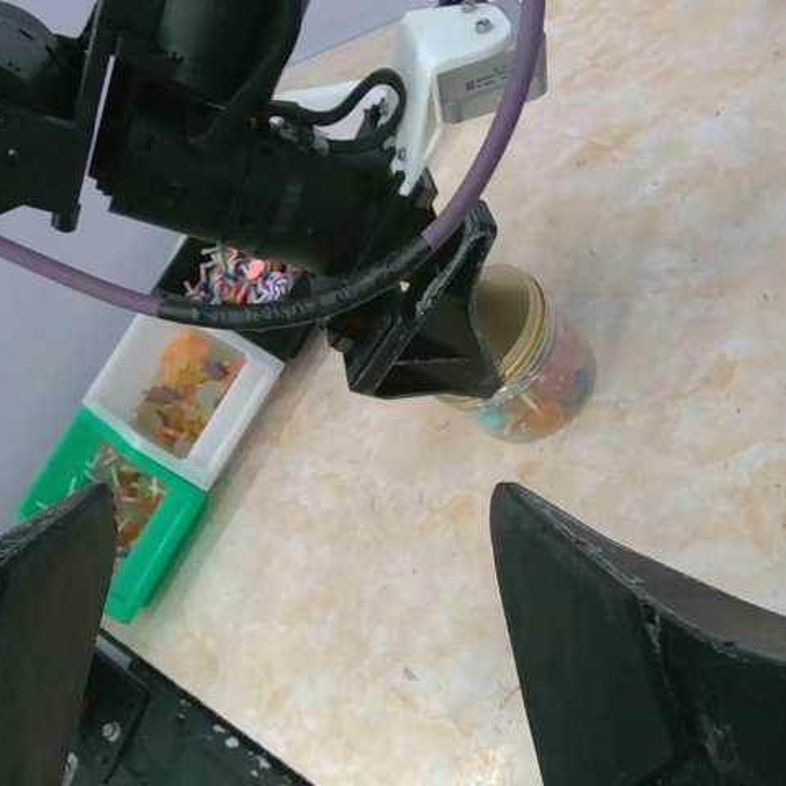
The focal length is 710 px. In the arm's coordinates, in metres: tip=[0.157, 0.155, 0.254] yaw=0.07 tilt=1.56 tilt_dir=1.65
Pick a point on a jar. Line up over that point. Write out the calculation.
Jar: at (539, 352)
Where the gripper would land: (692, 732)
Offset right in the picture ≈ 0.002 m
Offset up in the picture ≈ 0.167 m
Picture right, in the arm's axes = (cos(yaw), sin(yaw)) = (cos(0.07), sin(0.07)) = (0.998, 0.070)
Picture up, in the arm's axes = (-sin(yaw), cos(yaw)) = (-0.070, 0.998)
Move = offset right * picture right + offset up * picture up = 0.002 * (0.998, 0.070) + 0.167 * (-0.070, 0.998) = (-0.010, 0.167) m
New position = tip + move = (0.157, 0.155) + (-0.010, 0.167) = (0.147, 0.322) m
Distance to move = sqrt((-0.010)^2 + 0.167^2) = 0.167 m
Lined up already (within 0.02 m)? 0.167 >= 0.02, so no
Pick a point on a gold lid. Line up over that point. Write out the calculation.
Gold lid: at (511, 302)
Where the gripper would land: (692, 732)
Offset right in the picture ≈ -0.004 m
Offset up in the picture ≈ 0.202 m
Picture right, in the arm's axes = (cos(yaw), sin(yaw)) = (cos(0.07), sin(0.07)) = (0.998, 0.070)
Picture up, in the arm's axes = (-sin(yaw), cos(yaw)) = (-0.070, 0.998)
Move = offset right * picture right + offset up * picture up = -0.004 * (0.998, 0.070) + 0.202 * (-0.070, 0.998) = (-0.018, 0.201) m
New position = tip + move = (0.157, 0.155) + (-0.018, 0.201) = (0.139, 0.356) m
Distance to move = sqrt((-0.018)^2 + 0.201^2) = 0.202 m
Lined up already (within 0.02 m)? 0.202 >= 0.02, so no
